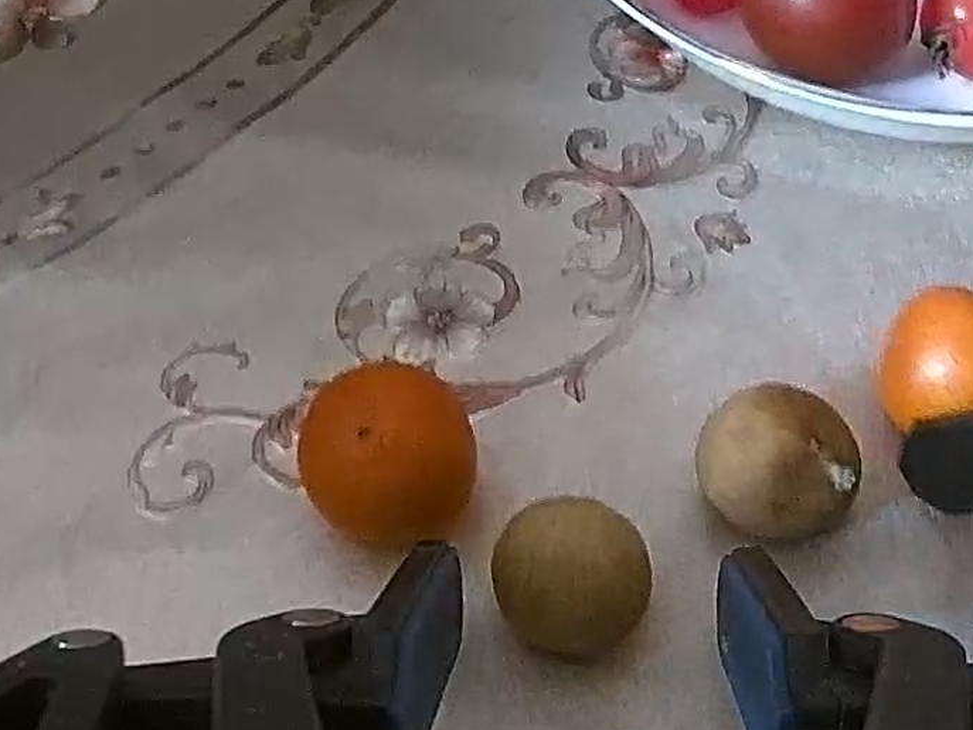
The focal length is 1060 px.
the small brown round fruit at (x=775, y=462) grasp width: 2.9 cm
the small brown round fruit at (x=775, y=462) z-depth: 17.2 cm
